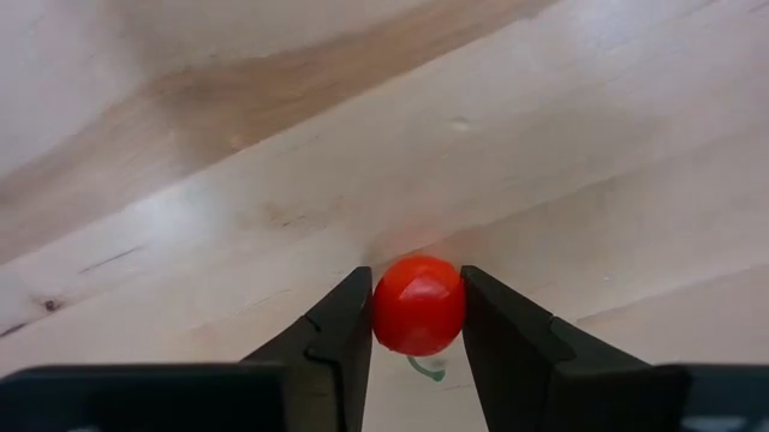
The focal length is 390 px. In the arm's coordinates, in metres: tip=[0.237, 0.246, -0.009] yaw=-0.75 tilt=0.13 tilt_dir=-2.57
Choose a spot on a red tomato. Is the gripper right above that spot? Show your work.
Red tomato: pixel (418, 306)
Where the gripper would land: (422, 287)
Gap right in the picture ≈ -0.002 m
Gap up in the picture ≈ 0.005 m (as if seen from straight overhead; perspective puts the point's pixel below the landing spot)
Picture right, in the arm's axes = (cos(yaw), sin(yaw)) = (cos(-0.75), sin(-0.75)) = (0.732, -0.682)
Picture up, in the arm's axes = (-sin(yaw), cos(yaw)) = (0.682, 0.732)
Move = gap right * picture right + gap up * picture up = -0.002 * (0.732, -0.682) + 0.005 * (0.682, 0.732) = (0.002, 0.005) m
Goal = tip + move = (0.237, 0.246) + (0.002, 0.005) = (0.239, 0.251) m
Distance to move = sqrt(0.002^2 + 0.005^2) = 0.005 m
Lined up (within 0.02 m)? 0.005 < 0.02, so yes
